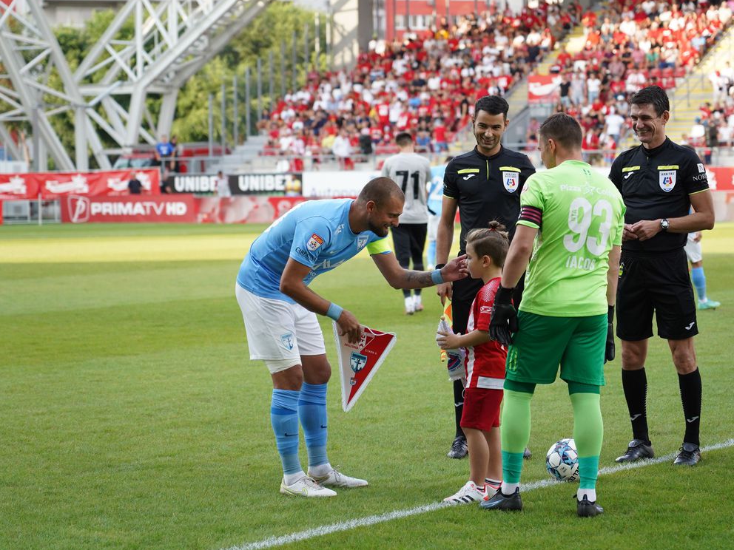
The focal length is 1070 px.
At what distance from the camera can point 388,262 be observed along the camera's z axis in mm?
6409

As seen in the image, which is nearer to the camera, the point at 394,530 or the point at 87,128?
the point at 394,530

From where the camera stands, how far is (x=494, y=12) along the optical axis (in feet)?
163

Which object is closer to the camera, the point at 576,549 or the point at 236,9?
the point at 576,549

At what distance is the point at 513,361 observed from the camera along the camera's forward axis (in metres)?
5.62

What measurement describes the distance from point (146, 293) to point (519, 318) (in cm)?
1247

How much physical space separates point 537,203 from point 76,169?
158ft

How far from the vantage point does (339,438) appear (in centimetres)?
768

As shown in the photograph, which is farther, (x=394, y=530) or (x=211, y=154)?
(x=211, y=154)

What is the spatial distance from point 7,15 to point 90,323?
34.6 m

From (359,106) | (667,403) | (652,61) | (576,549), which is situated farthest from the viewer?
(359,106)

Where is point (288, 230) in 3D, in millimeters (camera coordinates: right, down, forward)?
(-454, -261, 6234)

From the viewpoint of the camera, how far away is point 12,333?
517 inches

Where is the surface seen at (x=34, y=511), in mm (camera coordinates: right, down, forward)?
(-1827, 1300, 5920)

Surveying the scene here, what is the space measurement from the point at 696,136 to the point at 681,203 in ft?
90.5

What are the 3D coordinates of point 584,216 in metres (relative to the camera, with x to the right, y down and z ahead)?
(1.13, -0.30, 5.49)

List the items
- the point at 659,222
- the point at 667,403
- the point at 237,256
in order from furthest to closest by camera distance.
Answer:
the point at 237,256
the point at 667,403
the point at 659,222

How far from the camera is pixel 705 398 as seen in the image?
339 inches

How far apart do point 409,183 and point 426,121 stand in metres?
27.4

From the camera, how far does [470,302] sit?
7.00 m

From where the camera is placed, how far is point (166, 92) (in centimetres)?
5081

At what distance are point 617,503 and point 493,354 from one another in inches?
41.4

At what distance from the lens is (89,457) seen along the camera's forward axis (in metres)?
7.19
